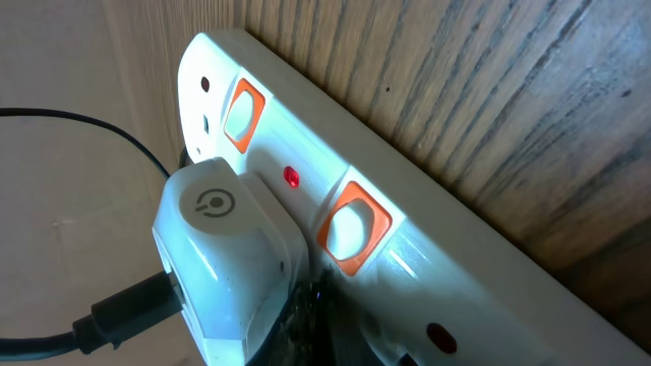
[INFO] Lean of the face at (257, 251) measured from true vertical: 4 degrees
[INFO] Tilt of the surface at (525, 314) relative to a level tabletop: 85 degrees
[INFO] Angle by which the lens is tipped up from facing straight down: 55 degrees
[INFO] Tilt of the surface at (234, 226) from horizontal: 88 degrees
